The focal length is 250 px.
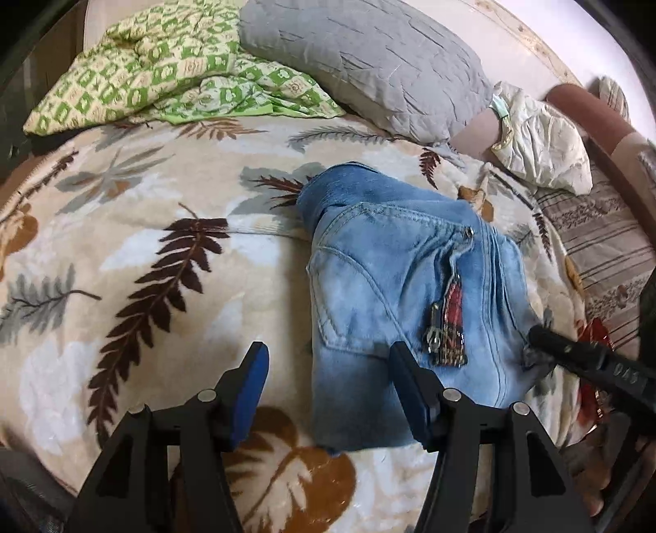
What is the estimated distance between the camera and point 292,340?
0.571 ft

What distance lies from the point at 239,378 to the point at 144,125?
439 mm

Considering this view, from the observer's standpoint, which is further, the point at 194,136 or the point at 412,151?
the point at 412,151

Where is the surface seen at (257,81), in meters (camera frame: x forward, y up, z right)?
(0.349, 0.378, -0.131)

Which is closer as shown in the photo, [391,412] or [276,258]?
[391,412]

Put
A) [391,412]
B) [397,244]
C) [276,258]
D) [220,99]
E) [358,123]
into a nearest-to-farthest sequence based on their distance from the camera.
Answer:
1. [391,412]
2. [397,244]
3. [276,258]
4. [220,99]
5. [358,123]

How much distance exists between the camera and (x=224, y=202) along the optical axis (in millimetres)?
228

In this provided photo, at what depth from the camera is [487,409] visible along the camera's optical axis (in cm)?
6.6

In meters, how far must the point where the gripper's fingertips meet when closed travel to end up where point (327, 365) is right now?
0.010

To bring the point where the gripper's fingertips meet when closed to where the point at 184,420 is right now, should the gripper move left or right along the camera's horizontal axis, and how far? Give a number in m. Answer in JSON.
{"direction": "left", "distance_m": 0.044}

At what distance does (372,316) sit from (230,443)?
0.097 meters

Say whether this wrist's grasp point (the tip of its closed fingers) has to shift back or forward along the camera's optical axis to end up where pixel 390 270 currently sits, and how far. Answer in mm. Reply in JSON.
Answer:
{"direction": "forward", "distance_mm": 20}

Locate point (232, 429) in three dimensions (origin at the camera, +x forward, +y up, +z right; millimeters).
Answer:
(63, -45, -29)

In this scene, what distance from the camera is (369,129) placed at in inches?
16.54

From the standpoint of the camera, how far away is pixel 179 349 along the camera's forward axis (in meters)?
0.147

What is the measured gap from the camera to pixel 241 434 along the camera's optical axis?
0.225 ft

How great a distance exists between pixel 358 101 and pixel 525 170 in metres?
0.530

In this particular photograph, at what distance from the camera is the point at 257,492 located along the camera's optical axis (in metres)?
0.112

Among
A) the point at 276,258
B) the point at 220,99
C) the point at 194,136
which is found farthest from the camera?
the point at 220,99

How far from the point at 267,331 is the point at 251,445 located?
0.081 m

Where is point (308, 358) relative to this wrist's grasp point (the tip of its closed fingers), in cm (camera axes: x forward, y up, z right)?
(4.0, -1.9, -1.2)

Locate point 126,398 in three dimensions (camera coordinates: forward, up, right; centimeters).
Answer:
(11.5, -7.8, -13.5)

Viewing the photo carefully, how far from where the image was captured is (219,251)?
19.8 centimetres

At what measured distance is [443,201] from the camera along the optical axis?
0.185 m

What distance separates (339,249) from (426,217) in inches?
2.95

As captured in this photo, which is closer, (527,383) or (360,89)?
(527,383)

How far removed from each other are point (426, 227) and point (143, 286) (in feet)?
0.720
